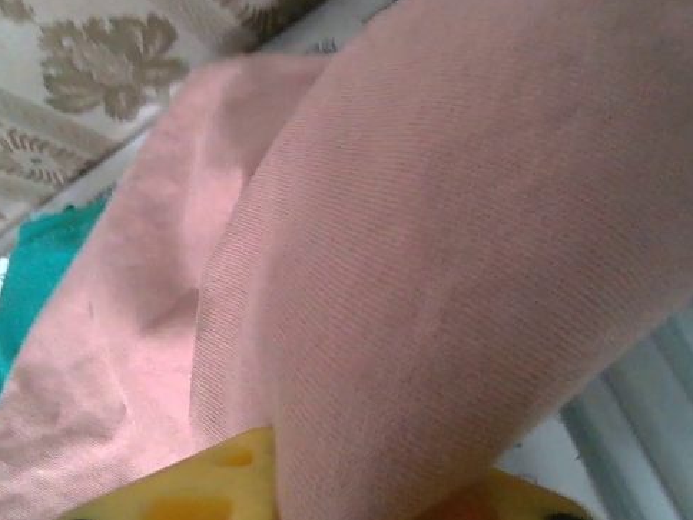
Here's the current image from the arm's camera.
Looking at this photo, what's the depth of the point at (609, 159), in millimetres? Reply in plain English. The point at (609, 159) is at a depth of 62 mm.
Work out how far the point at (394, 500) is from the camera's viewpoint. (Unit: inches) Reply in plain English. The point at (394, 500) appears at a camera distance of 2.4 in.
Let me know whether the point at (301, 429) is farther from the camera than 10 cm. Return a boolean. False
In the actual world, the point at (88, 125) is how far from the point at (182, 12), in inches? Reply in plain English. The distance of the point at (88, 125) from the point at (182, 12) is about 3.1 in.
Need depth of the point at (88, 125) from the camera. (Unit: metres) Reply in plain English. In this image, the depth of the point at (88, 125) is roughly 0.262 m.
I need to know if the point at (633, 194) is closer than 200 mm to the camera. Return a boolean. True
